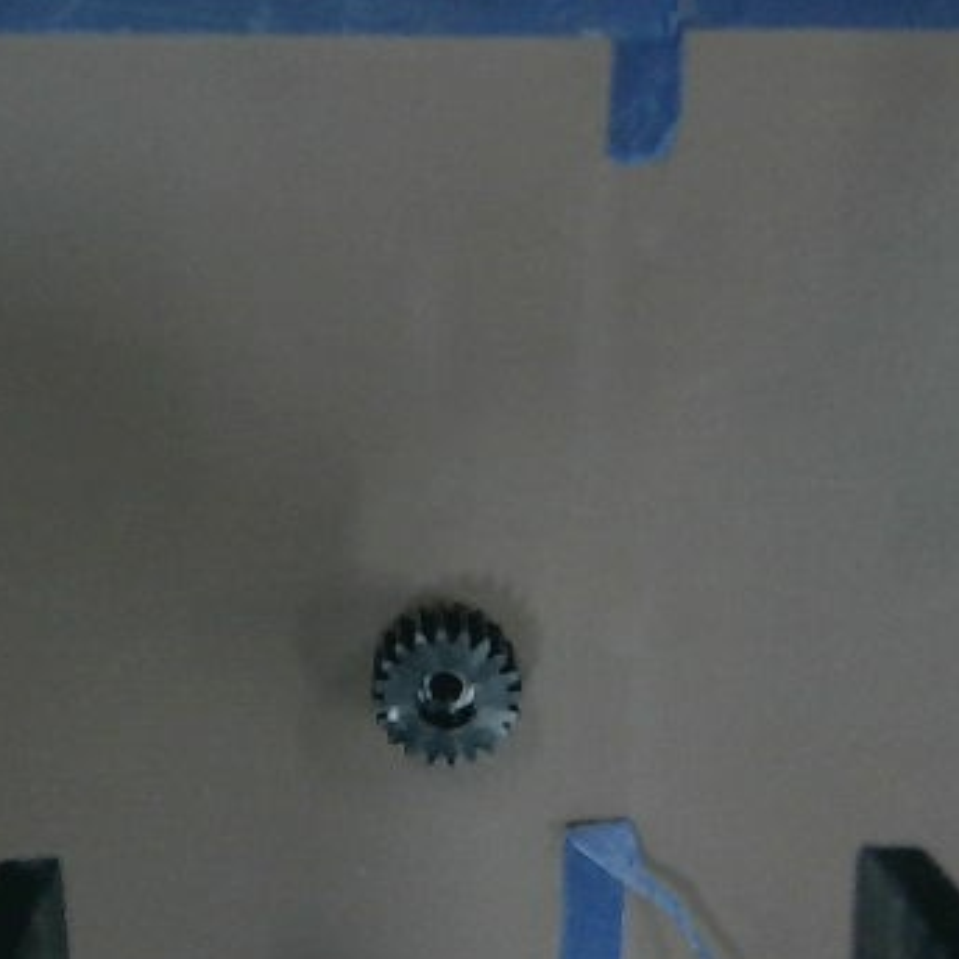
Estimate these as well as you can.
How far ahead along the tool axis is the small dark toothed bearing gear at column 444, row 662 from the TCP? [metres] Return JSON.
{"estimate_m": 0.030}
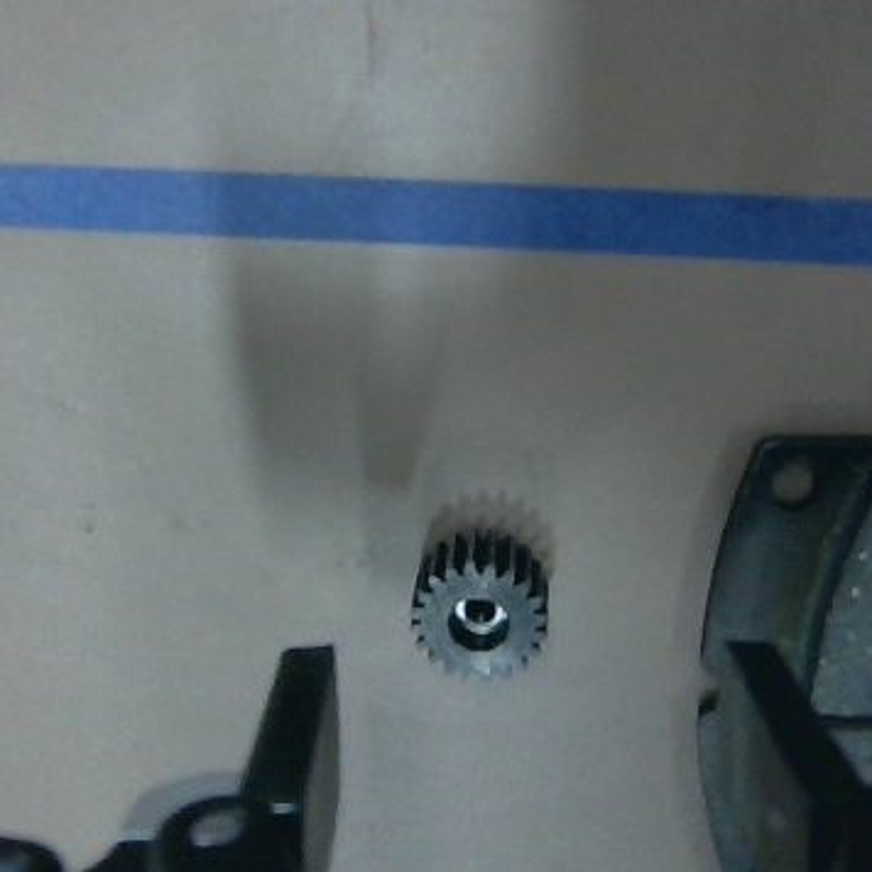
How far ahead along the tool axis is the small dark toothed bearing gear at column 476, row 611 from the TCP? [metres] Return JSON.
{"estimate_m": 0.022}
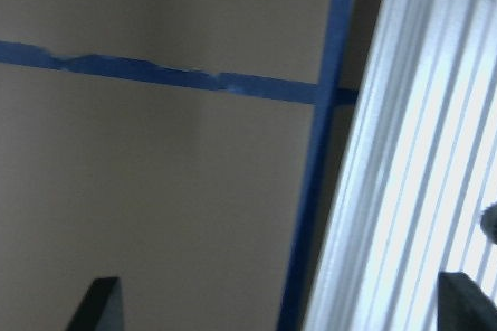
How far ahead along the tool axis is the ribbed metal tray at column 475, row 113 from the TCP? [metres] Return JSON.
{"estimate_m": 0.097}
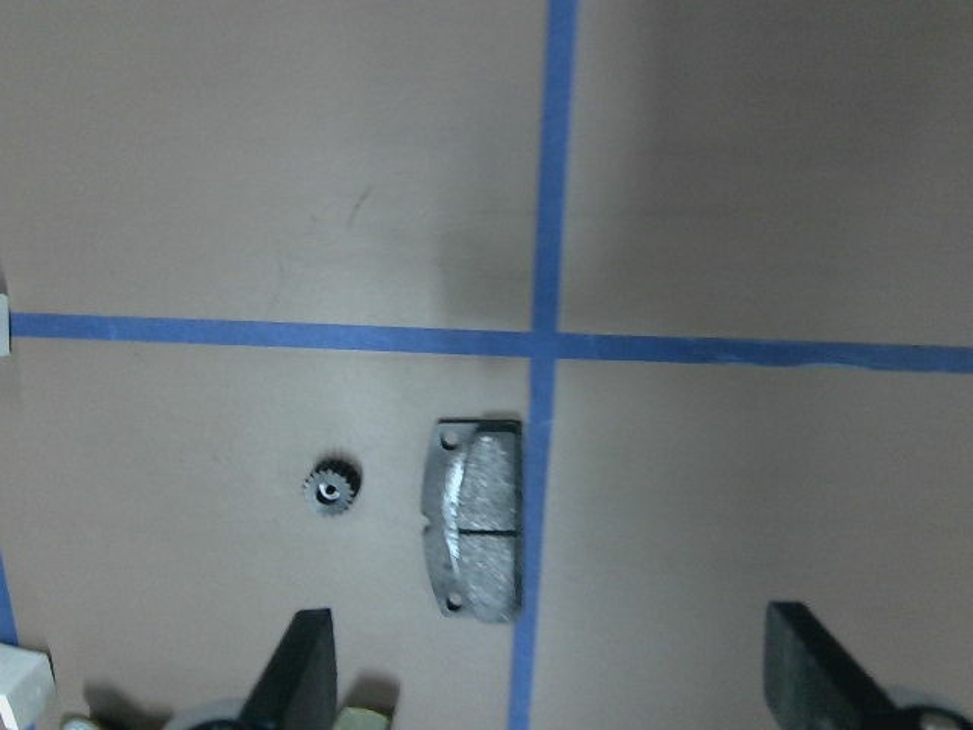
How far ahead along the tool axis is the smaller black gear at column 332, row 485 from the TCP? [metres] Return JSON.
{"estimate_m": 0.128}
